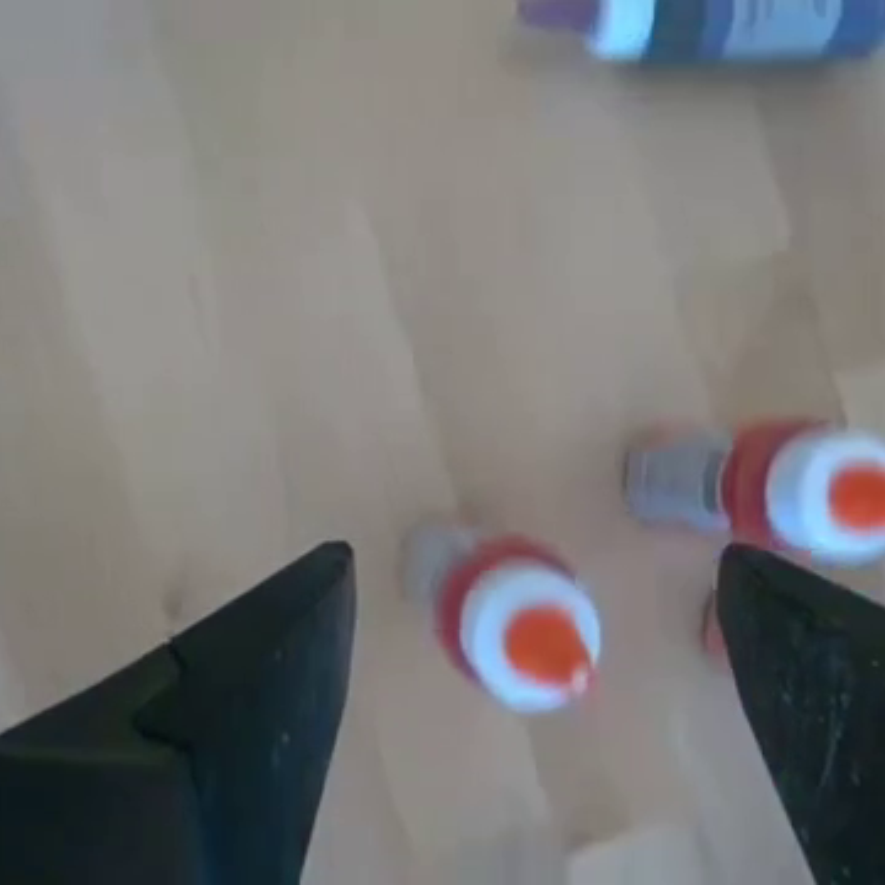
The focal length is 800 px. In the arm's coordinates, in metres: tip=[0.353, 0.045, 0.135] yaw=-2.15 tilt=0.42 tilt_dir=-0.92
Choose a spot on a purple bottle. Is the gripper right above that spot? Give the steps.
Purple bottle: at (819, 35)
Where the gripper would land: (420, 516)
Offset right in the image ≈ 0.123 m
Offset up in the image ≈ 0.153 m
Image right, in the arm's axes = (cos(yaw), sin(yaw)) = (cos(-2.15), sin(-2.15)) = (-0.547, -0.837)
Image up, in the arm's axes = (-sin(yaw), cos(yaw)) = (0.837, -0.547)
Move = offset right × image right + offset up × image up = 0.123 × (-0.547, -0.837) + 0.153 × (0.837, -0.547) = (0.061, -0.187) m
Goal = tip + move = (0.353, 0.045) + (0.061, -0.187) = (0.414, -0.142) m
Distance to move = √(0.061² + (-0.187)²) = 0.197 m
Lined up (within 0.02 m)? 0.197 ≥ 0.02, so no
